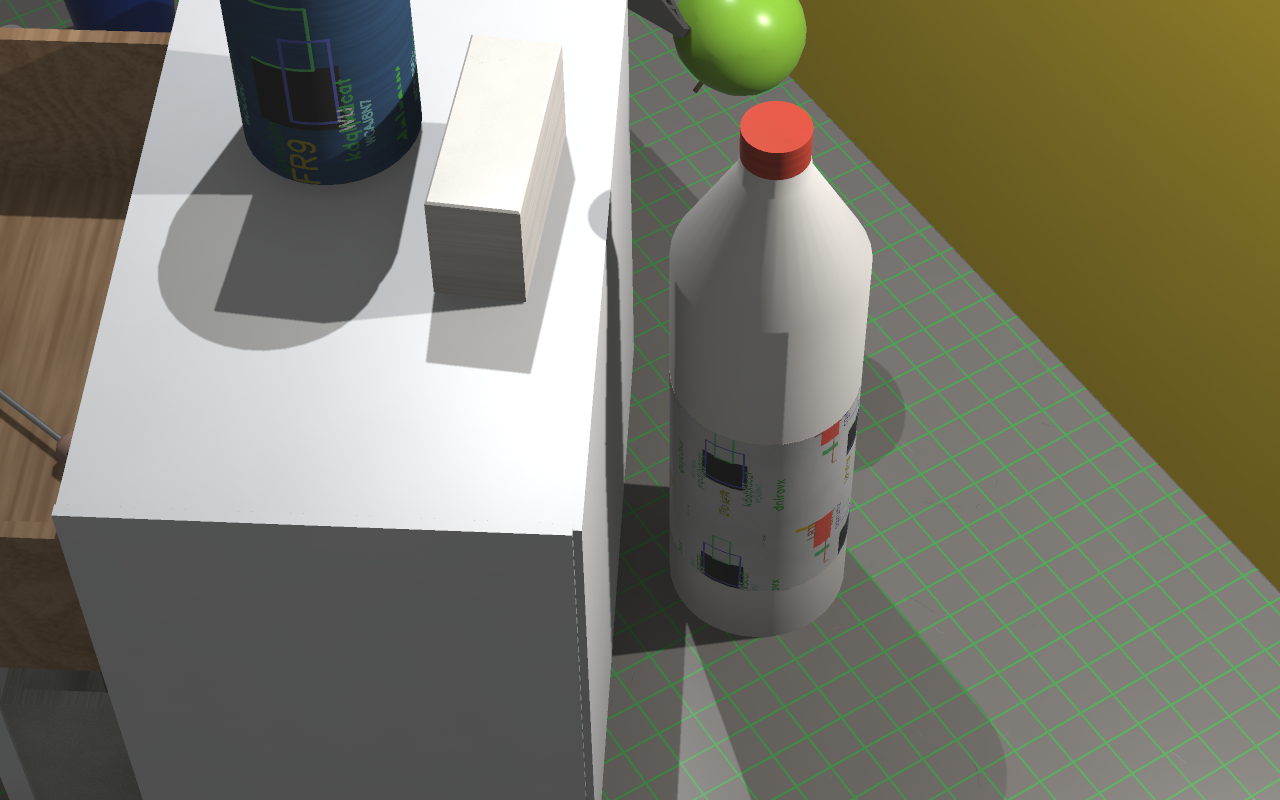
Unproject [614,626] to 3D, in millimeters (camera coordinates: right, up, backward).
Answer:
(-13, -112, -1263)

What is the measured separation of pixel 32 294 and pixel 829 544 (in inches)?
15.77

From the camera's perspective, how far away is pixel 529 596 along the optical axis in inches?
39.84

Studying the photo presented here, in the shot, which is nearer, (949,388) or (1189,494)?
(949,388)

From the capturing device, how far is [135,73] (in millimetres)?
1210

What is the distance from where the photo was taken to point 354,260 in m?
1.07

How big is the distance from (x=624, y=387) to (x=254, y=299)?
0.907 ft

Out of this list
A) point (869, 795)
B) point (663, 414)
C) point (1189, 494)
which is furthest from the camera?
point (1189, 494)

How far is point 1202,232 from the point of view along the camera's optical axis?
1.43 m

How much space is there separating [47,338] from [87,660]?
19.0cm

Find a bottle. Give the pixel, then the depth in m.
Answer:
(765, 383), 1.103 m

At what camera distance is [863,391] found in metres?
1.35

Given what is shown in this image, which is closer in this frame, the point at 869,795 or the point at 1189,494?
the point at 869,795

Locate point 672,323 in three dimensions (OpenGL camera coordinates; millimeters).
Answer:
(14, 34, -1124)

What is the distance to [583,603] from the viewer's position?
3.342 feet

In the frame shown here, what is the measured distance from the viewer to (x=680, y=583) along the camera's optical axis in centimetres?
126.2

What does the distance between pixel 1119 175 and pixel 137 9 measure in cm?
56.9

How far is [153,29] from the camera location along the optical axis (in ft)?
4.75
